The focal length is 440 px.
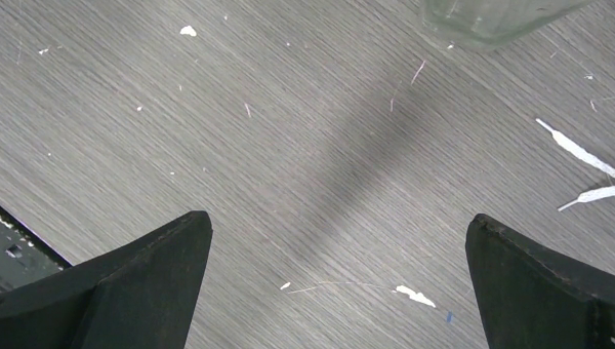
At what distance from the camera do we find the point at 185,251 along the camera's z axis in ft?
0.432

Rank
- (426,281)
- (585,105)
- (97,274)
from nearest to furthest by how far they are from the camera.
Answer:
(97,274) < (585,105) < (426,281)

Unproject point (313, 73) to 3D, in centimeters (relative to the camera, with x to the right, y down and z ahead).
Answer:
(0.4, -6.6, 28.8)

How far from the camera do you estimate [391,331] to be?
12.09 inches

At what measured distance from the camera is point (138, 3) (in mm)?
302

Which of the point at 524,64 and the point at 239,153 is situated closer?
the point at 524,64

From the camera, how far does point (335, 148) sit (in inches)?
11.55

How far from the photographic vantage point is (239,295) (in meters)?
0.323

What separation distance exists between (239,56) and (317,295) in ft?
0.560

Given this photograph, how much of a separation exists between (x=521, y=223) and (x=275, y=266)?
0.169m

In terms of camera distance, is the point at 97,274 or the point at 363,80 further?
the point at 363,80

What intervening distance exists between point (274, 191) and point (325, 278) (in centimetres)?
7.0

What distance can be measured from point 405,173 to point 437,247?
0.179ft

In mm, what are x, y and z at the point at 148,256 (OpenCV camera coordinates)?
(-37, 19, 107)

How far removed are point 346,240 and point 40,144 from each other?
9.04 inches

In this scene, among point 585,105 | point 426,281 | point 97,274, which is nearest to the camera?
point 97,274

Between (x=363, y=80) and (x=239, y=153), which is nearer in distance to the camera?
(x=363, y=80)

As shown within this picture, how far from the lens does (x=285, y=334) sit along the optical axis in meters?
0.322

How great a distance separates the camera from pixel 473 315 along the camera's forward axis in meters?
0.295

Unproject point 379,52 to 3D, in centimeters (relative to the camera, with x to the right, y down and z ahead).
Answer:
(4.6, -7.7, 27.8)

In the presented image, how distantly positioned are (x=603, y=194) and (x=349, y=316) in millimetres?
185

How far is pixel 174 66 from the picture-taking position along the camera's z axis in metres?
0.304

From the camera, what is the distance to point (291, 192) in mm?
304
